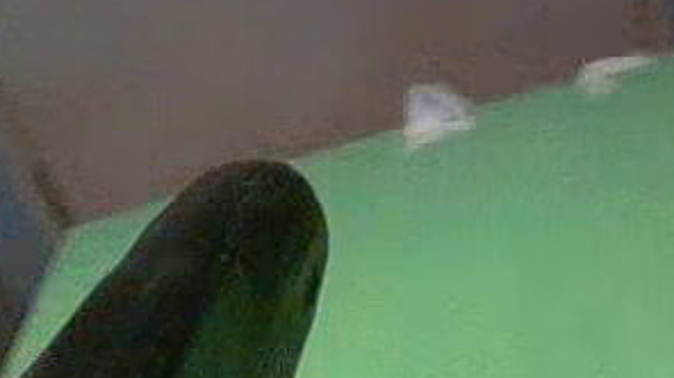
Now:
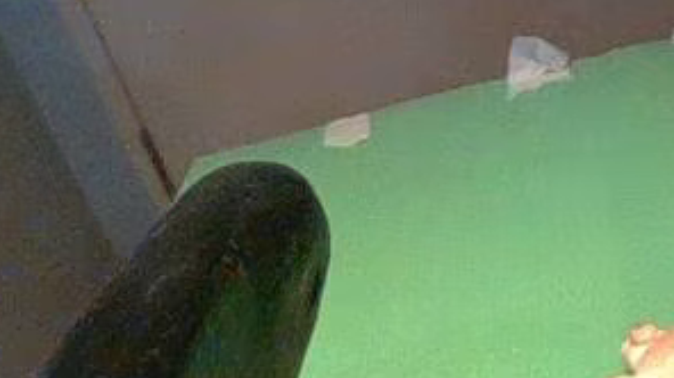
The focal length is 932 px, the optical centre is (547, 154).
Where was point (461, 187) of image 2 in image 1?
[355, 262]
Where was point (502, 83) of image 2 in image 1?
[399, 134]
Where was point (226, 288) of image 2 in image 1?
on the gripper
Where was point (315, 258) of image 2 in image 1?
on the gripper
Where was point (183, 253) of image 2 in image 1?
on the gripper
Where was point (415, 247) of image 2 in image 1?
hidden
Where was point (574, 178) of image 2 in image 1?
[475, 249]
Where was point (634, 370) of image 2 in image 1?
out of view
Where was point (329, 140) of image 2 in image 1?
hidden
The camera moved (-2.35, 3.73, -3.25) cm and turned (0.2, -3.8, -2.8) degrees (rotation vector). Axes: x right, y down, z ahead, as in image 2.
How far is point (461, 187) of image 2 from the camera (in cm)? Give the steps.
Same point in image 1: (355, 262)
Lens distortion: small
With the camera's turn undone = (355, 262) rotated by (-0.2, 3.8, 2.8) degrees = (414, 256)
Disparity in y = 256 - 187 = 69 px
Pixels from centre = 256 - 154 = 102 px
Depth = (focal length × move down - pixels from centre × move ahead) / disparity = (932 × 3.73 - 102 × (-3.25)) / 69 = (3476.36 - (-331.5)) / 69 = 3807.86 / 69 = 55.2 cm
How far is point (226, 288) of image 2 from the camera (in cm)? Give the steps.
Same point in image 1: it moves with the camera, so can't triangulate
Depth ≈ 7.7 cm
